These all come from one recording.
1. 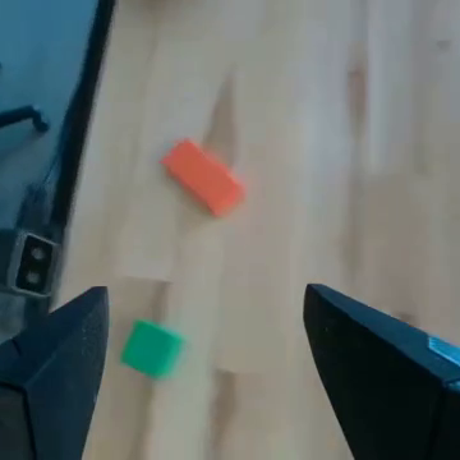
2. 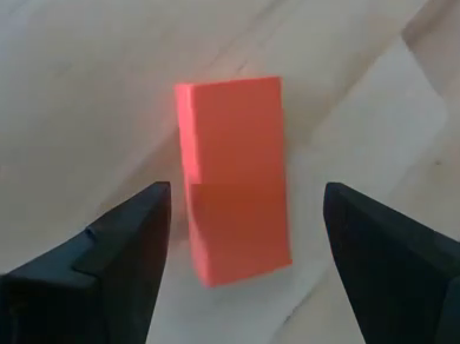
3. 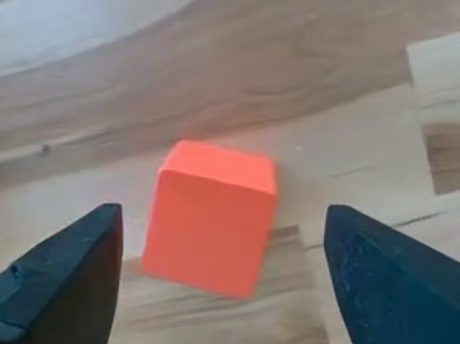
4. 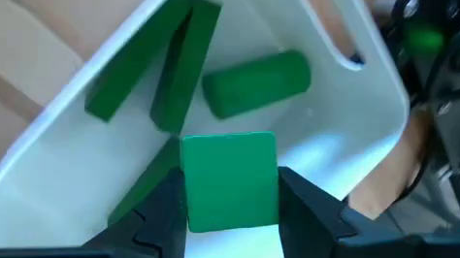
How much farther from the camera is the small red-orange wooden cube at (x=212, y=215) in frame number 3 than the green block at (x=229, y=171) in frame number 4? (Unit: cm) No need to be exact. 3 centimeters
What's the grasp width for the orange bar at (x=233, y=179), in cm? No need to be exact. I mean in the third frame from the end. 3 centimeters
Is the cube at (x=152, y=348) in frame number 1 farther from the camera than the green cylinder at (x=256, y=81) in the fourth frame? yes
